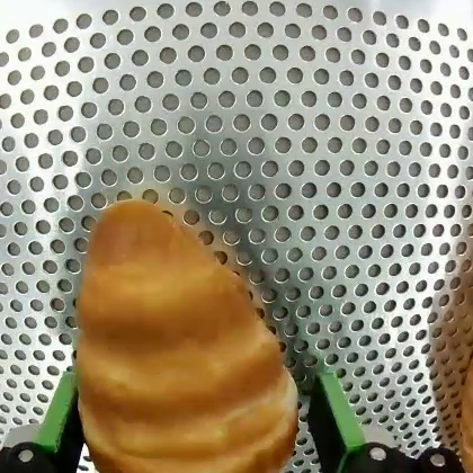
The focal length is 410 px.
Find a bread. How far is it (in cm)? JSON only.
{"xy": [189, 398], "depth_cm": 9.8}
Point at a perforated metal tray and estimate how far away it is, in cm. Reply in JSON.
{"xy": [354, 142], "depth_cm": 11.6}
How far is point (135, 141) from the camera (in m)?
0.115
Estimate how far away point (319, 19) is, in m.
0.101
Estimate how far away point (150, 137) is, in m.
0.115
